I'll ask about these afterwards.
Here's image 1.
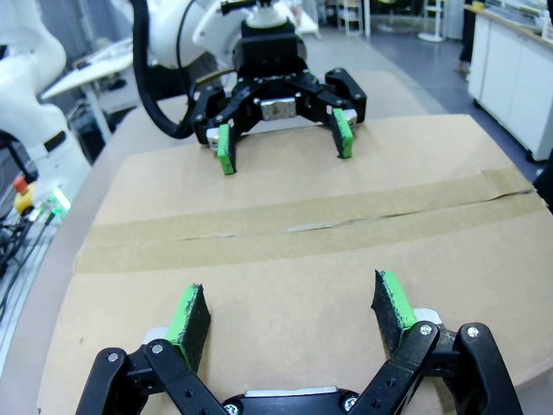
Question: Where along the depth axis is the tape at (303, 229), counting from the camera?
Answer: 7 inches

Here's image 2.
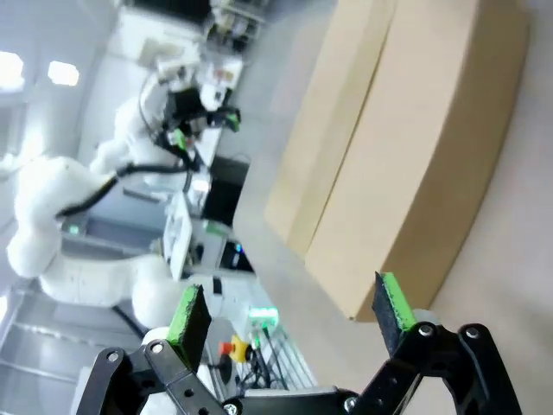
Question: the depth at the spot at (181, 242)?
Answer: 71 inches

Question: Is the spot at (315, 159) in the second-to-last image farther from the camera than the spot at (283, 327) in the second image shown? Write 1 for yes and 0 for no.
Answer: 0

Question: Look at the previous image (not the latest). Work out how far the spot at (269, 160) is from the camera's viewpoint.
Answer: 9 inches

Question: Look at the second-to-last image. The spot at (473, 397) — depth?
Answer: 3 inches

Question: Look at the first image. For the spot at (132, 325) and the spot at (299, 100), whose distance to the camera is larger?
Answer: the spot at (299, 100)

